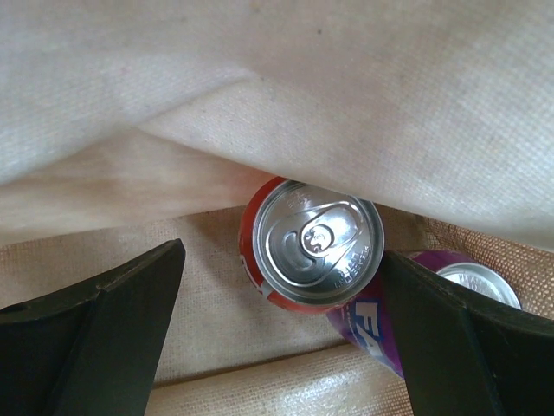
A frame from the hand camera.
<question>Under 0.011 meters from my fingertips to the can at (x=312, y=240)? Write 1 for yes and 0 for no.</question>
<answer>0</answer>
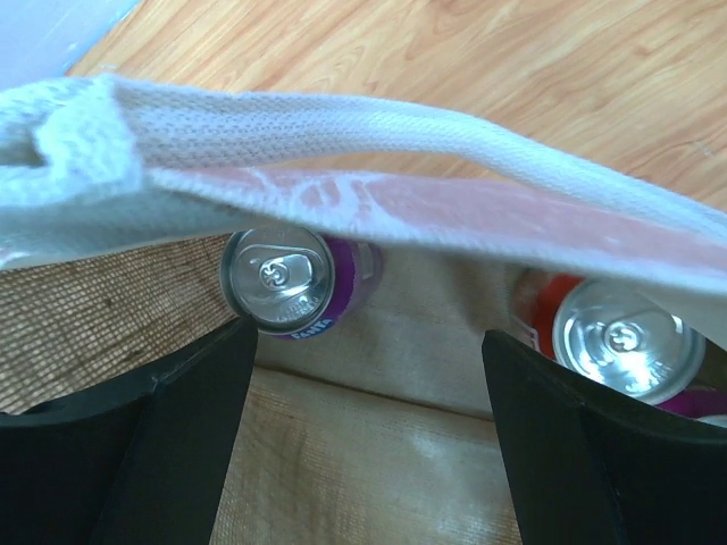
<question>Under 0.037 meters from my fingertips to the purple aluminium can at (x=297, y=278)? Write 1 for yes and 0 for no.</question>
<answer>0</answer>
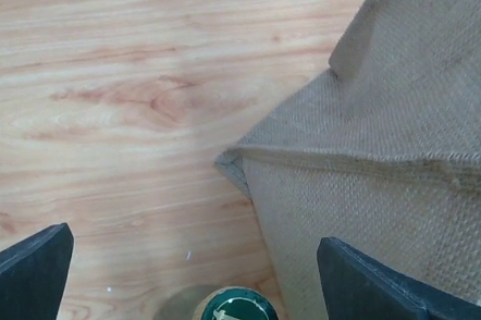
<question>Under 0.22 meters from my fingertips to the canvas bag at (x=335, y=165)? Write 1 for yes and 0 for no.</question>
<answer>1</answer>
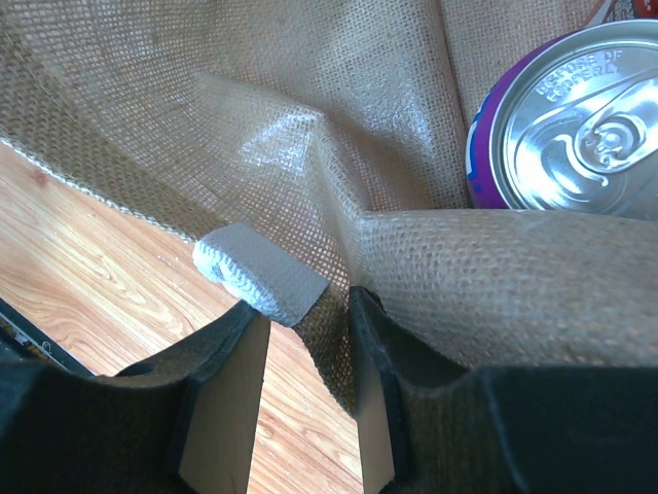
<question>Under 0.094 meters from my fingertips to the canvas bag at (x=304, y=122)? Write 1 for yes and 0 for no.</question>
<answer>1</answer>
